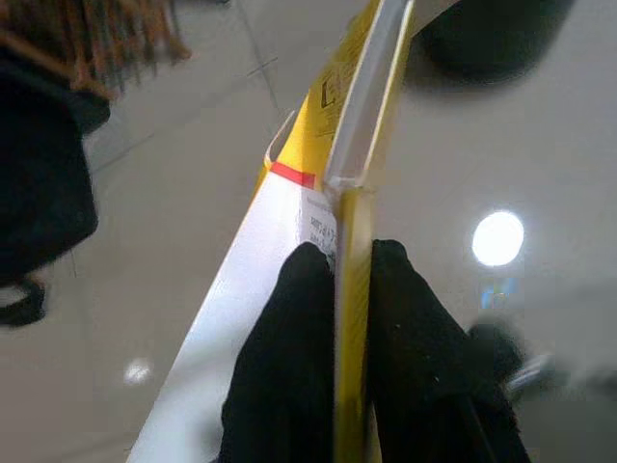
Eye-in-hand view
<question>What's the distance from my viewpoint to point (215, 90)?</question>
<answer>79 cm</answer>
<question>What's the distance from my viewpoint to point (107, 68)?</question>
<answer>80 cm</answer>
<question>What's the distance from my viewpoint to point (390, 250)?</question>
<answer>8 cm</answer>
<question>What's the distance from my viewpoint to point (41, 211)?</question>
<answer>76 cm</answer>
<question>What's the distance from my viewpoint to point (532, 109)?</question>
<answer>58 cm</answer>
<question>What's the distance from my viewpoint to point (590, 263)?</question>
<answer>53 cm</answer>
